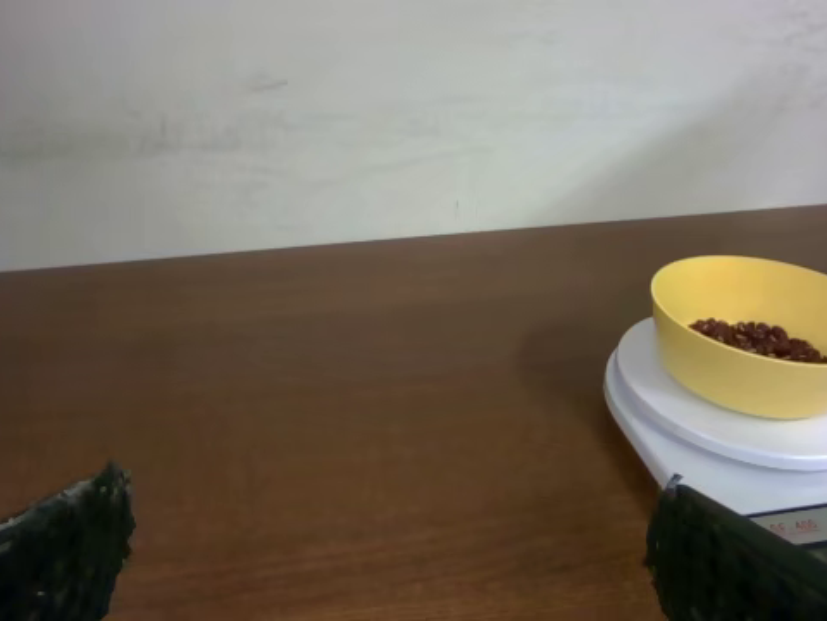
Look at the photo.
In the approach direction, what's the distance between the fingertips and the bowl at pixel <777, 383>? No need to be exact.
Close to 16cm.
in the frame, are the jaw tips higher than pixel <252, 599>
Yes.
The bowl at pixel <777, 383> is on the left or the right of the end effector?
My answer: right.
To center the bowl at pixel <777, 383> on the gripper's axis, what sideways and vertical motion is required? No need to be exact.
Move 19cm to the right and 8cm down.
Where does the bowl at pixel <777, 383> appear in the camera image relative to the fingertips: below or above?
The bowl at pixel <777, 383> appears above the fingertips in the camera image.
